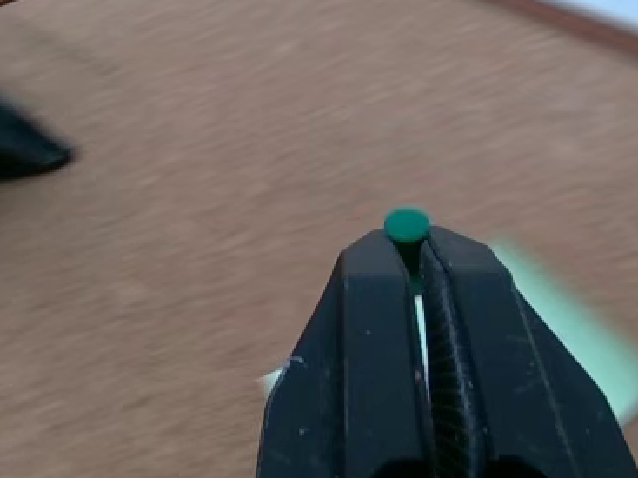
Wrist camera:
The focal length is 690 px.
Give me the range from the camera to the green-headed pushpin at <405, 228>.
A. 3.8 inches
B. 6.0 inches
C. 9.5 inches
A.

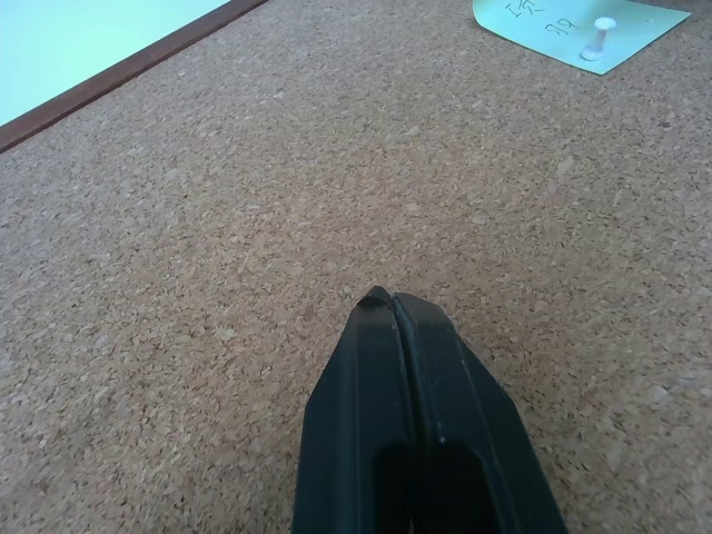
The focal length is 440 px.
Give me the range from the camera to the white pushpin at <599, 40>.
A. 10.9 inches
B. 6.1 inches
B.

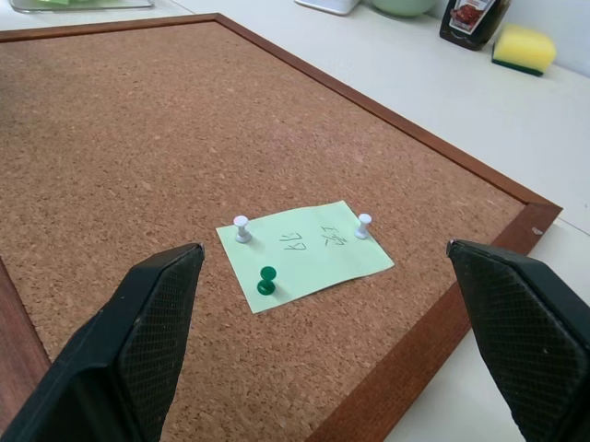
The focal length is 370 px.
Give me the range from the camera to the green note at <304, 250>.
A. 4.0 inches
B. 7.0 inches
B.

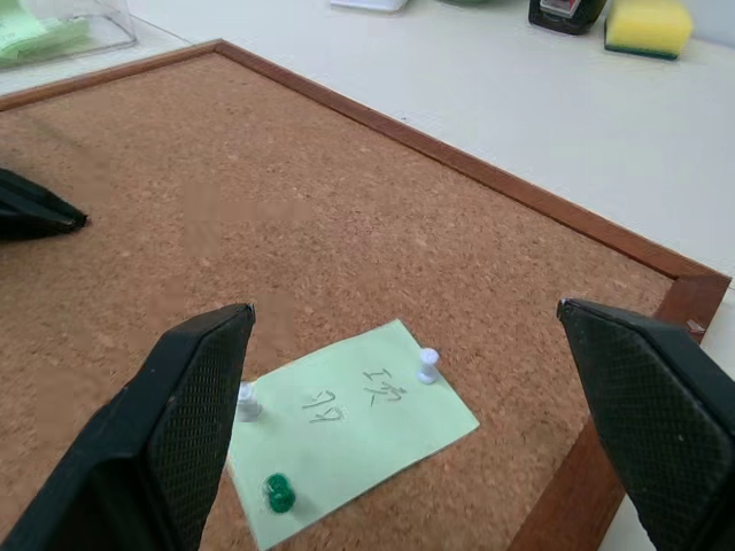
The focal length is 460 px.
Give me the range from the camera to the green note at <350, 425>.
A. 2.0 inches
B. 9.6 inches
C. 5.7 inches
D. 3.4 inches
C.

